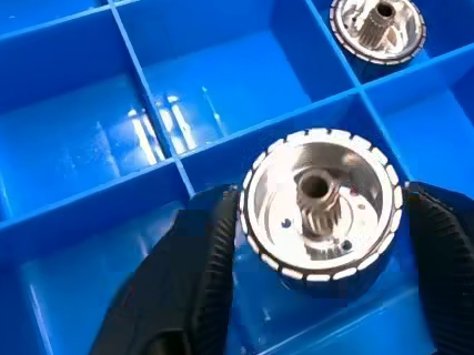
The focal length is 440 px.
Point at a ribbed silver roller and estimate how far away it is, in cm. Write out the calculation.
Pixel: (322, 194)
Edge pixels: (293, 285), (346, 132)
Apparent size = sqrt((346 - 293)^2 + (285 - 132)^2) = 162 px
Actual size: about 3.8 cm
Depth = focal length * actual size / apparent size = 440 * 3.8 / 162 = 10.3 cm
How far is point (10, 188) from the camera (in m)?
0.148
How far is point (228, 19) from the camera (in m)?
0.165
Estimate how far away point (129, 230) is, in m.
0.143
